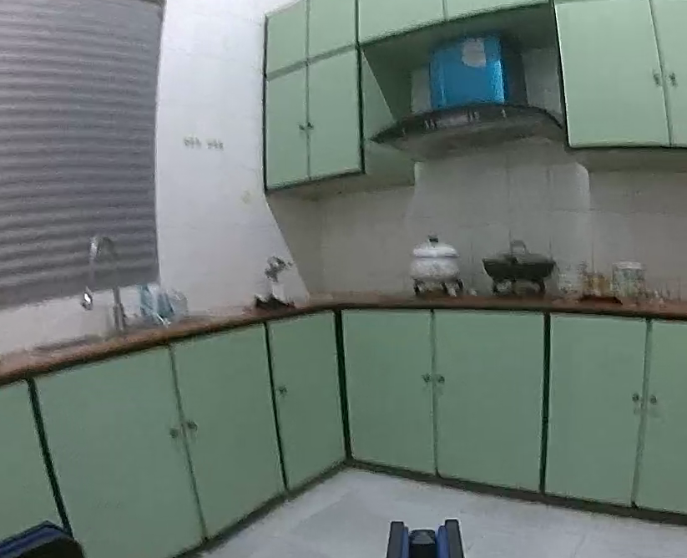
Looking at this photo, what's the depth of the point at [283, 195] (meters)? 2.851 meters
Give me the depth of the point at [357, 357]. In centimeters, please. 226.5 centimeters
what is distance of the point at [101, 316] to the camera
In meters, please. 1.961 meters
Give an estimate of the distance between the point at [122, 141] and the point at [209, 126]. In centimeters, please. 50.3 centimeters
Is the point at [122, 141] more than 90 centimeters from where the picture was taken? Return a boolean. True
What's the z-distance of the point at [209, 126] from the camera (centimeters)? 244.5 centimeters
